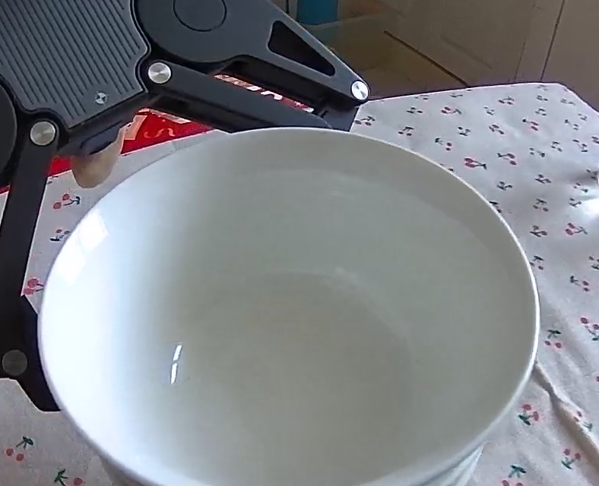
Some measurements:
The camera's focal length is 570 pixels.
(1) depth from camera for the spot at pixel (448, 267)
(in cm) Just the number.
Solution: 13.4
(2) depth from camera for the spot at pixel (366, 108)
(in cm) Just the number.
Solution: 45.0
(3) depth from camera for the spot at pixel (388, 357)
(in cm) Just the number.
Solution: 13.8
